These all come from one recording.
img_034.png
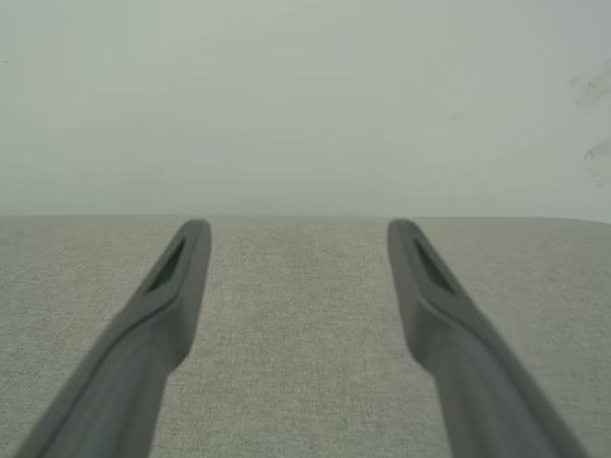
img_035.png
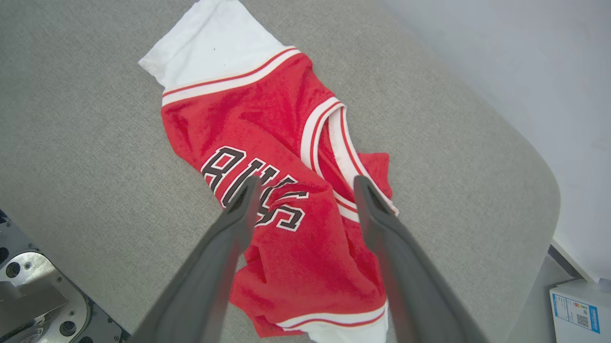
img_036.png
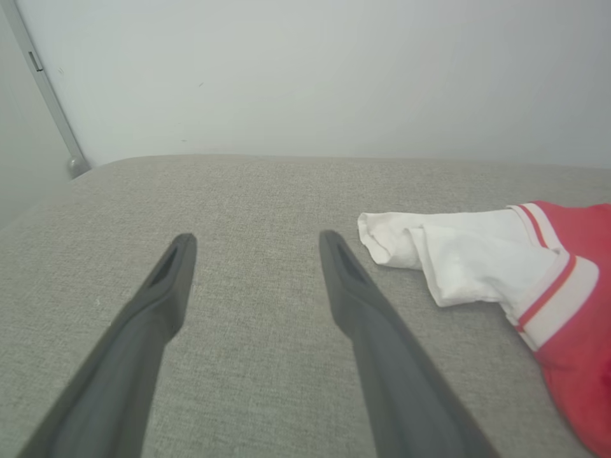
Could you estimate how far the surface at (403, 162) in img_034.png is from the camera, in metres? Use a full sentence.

Looking through the camera, the surface at (403, 162) in img_034.png is about 0.656 m away.

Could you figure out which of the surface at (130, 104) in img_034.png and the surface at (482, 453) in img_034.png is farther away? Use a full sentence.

Of the pair the surface at (130, 104) in img_034.png and the surface at (482, 453) in img_034.png, the one farther out is the surface at (130, 104) in img_034.png.

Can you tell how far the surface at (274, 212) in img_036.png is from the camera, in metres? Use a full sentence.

The photo places the surface at (274, 212) in img_036.png at a depth of 0.275 m.

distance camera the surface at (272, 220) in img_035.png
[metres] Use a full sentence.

The camera depth at the surface at (272, 220) in img_035.png is 0.213 m.

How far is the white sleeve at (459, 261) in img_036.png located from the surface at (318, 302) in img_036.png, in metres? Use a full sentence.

Between the white sleeve at (459, 261) in img_036.png and the surface at (318, 302) in img_036.png, the distance is 0.085 m.

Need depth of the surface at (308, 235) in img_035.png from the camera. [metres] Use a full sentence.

The surface at (308, 235) in img_035.png appears at a camera distance of 0.212 m.

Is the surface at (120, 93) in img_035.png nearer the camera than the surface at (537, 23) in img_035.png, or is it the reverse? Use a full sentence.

From the camera's viewpoint, the closer of the surface at (120, 93) in img_035.png and the surface at (537, 23) in img_035.png is the surface at (120, 93) in img_035.png.

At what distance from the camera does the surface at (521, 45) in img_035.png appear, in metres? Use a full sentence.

The surface at (521, 45) in img_035.png has a depth from the camera of 0.379 m.

